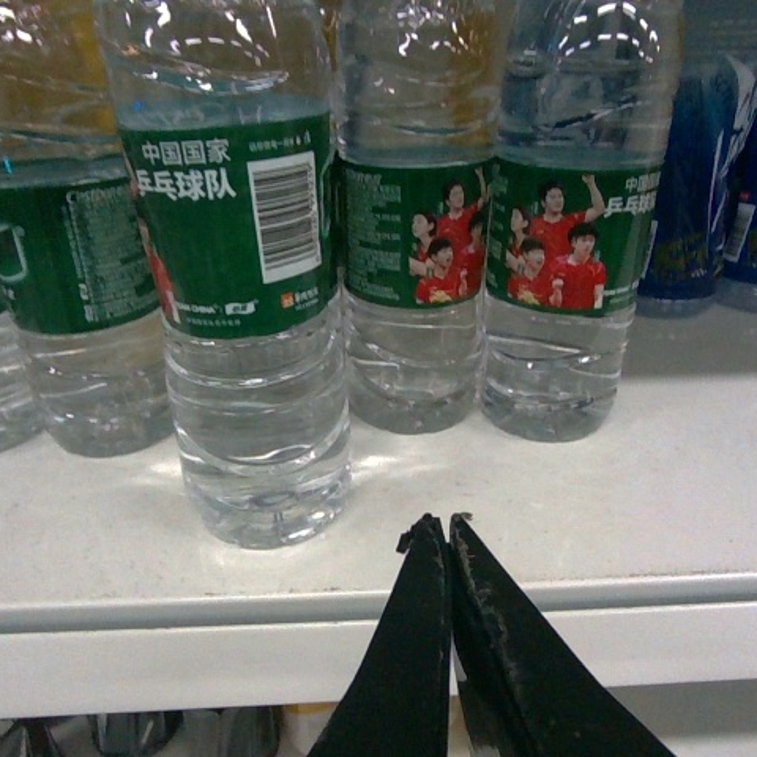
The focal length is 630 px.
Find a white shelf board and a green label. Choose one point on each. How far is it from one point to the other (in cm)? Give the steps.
White shelf board: at (691, 543), depth ~ 22.5 cm
Green label: at (232, 196), depth ~ 15.6 cm
Gap in the image plane ~ 18.2 cm
Depth gap = 22.5 - 15.6 = 6.9 cm
Total distance = sqrt(gap in the image plane**2 + depth gap**2) = sqrt(18.2**2 + 6.9**2) = 19.5 cm
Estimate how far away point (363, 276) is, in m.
0.249
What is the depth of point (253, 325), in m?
0.173
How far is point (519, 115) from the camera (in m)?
0.220
